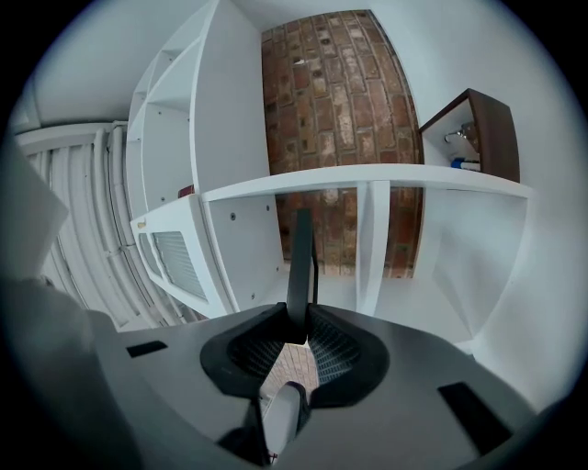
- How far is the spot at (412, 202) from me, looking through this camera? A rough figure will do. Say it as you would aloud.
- thirty-four centimetres
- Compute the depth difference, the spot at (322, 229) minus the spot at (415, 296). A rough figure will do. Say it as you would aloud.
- twenty centimetres
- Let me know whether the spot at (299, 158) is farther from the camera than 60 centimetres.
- no
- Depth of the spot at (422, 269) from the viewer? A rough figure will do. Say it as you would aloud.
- thirty-one centimetres
